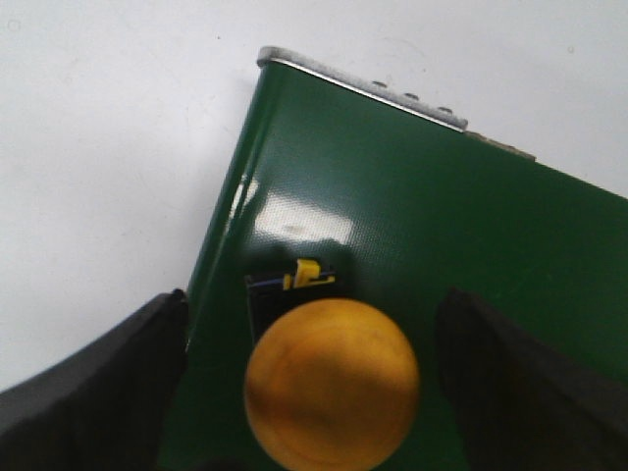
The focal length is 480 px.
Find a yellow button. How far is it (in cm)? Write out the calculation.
Location: (333, 384)
Edges: (244, 384), (419, 384)
Span in the image = 419 - 244 = 175 px
Actual span ~ 4.7 cm
Depth = focal length * actual span / span in the image = 480 * 4.7 / 175 = 12.9 cm
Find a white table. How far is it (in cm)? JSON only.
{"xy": [97, 148], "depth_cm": 22.9}
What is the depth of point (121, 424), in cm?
8.7
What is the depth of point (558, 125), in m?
0.27
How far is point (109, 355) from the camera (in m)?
0.09
